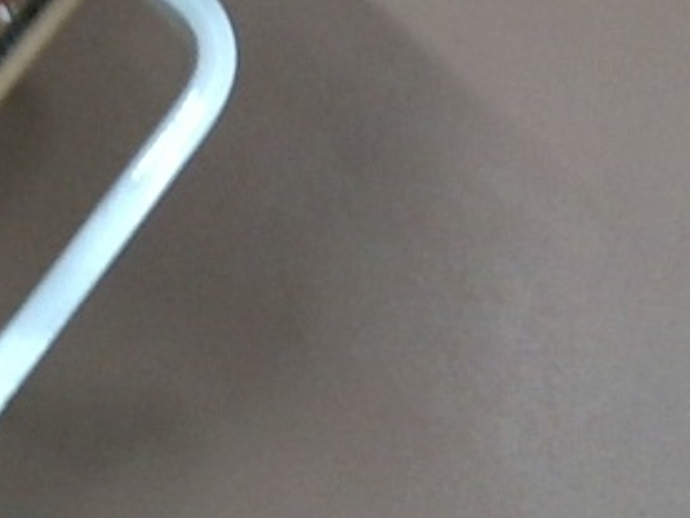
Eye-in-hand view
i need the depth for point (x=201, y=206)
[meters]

0.316

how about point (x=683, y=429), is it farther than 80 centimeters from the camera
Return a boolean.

false

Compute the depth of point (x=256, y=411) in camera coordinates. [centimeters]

32.2

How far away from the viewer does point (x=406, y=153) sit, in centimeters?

33.3

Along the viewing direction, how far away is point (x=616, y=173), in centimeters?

35.3

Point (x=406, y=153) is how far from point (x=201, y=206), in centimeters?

7.2

